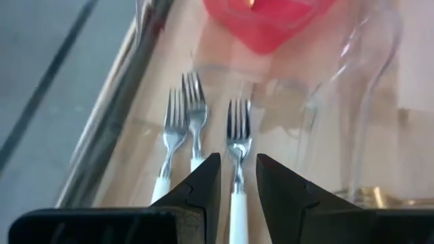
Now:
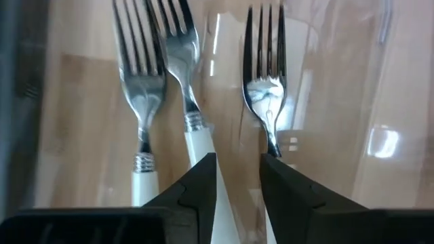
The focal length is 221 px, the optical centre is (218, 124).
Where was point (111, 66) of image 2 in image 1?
[158, 126]
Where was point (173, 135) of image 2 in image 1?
[182, 165]
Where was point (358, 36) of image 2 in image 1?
[294, 121]
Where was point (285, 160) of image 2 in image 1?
[247, 189]
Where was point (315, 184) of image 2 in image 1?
on the gripper
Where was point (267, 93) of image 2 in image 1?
[237, 146]
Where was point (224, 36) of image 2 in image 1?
[218, 115]
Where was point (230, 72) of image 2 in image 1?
[219, 133]
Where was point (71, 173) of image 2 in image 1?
[121, 181]
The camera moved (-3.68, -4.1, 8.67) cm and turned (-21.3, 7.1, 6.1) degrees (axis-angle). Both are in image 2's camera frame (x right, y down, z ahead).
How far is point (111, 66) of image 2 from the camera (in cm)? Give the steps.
Same point in image 1: (158, 126)
Lens distortion: small
Corrected for the turn = (158, 126) rotated by (21.3, -7.1, -6.1) degrees = (118, 47)
Disparity in y = 47 − 66 = -19 px
Pixels from centre = 47 − 124 = -77 px
Depth = (focal length × move down − pixels from centre × move ahead) / disparity = (221 × (-4.1) − (-77) × 8.67) / (-19) = (-906.1 − (-667.59)) / (-19) = -238.51 / (-19) = 12.6 cm
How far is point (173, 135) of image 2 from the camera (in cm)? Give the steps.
Same point in image 1: (182, 165)
Lens distortion: small
Corrected for the turn = (182, 165) rotated by (21.3, -7.1, -6.1) degrees = (153, 87)
Disparity in y = 87 − 135 = -48 px
Pixels from centre = 87 − 124 = -37 px
Depth = (focal length × move down − pixels from centre × move ahead) / disparity = (221 × (-4.1) − (-37) × 8.67) / (-48) = (-906.1 − (-320.79)) / (-48) = -585.31 / (-48) = 12.2 cm
